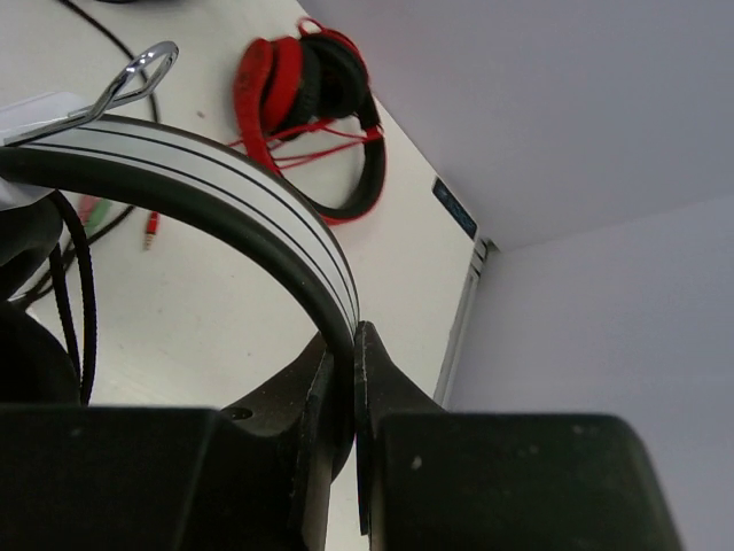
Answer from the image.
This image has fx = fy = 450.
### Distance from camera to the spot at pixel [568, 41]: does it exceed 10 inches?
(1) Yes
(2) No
1

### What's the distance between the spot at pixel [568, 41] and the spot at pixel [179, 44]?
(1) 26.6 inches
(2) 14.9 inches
2

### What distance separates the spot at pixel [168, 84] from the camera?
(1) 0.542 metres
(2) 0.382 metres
2

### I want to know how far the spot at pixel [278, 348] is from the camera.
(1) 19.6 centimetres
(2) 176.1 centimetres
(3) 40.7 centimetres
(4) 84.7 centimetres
3

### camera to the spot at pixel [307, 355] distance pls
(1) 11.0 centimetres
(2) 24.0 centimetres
1

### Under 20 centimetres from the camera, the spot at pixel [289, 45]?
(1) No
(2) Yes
1

